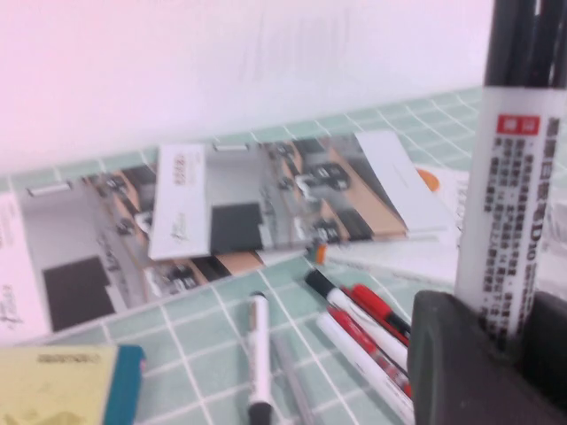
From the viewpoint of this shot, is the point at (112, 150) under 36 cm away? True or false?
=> false
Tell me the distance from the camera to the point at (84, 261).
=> 48.7 cm
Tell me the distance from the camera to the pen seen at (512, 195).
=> 9.6 cm
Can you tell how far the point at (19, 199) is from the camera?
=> 54.9 cm
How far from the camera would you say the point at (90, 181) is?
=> 57.9 cm
